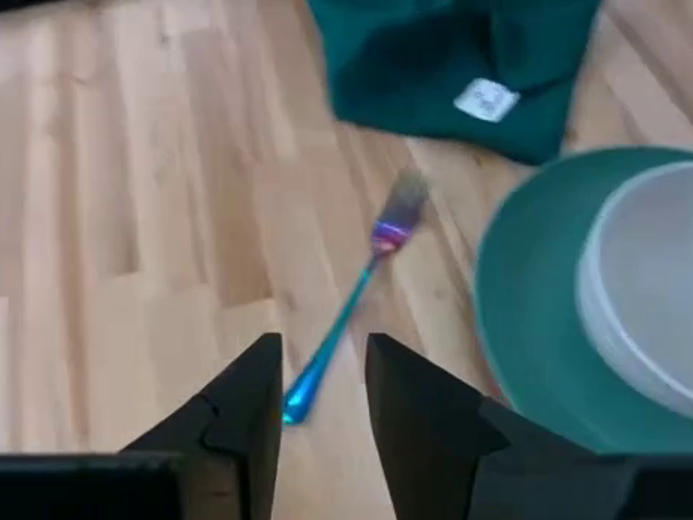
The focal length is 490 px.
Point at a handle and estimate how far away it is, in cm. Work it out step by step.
Position in the image: (303, 390)
Endpoints: (287, 423), (363, 270)
Span in the image = sqrt((363 - 287)**2 + (423 - 270)**2) = 171 px
Physical span ~ 11.8 cm
Depth = focal length * physical span / span in the image = 490 * 11.8 / 171 = 33.8 cm
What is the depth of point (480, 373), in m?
0.32
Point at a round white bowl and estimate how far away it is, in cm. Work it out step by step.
Position in the image: (669, 286)
Endpoints: (670, 165), (670, 408)
Span in the image = 408 - 165 = 243 px
Physical span ~ 13.6 cm
Depth = focal length * physical span / span in the image = 490 * 13.6 / 243 = 27.4 cm
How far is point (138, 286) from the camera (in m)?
0.36
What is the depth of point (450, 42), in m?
0.41
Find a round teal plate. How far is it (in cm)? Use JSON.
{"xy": [563, 388], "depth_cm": 30.2}
